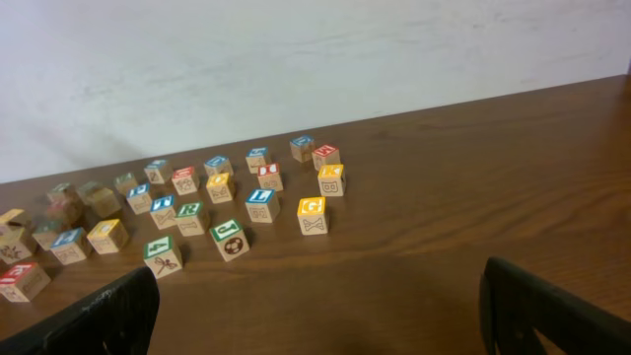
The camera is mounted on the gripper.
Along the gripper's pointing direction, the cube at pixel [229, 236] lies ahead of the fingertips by 8.3 in.
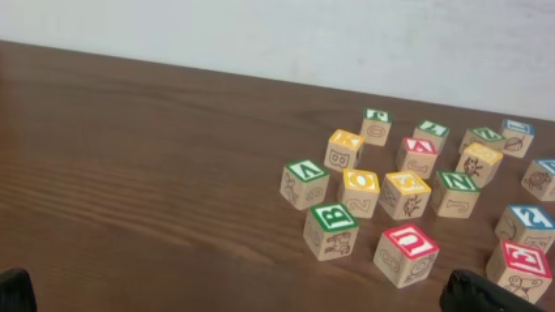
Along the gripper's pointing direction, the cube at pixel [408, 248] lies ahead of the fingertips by 6.5 in.
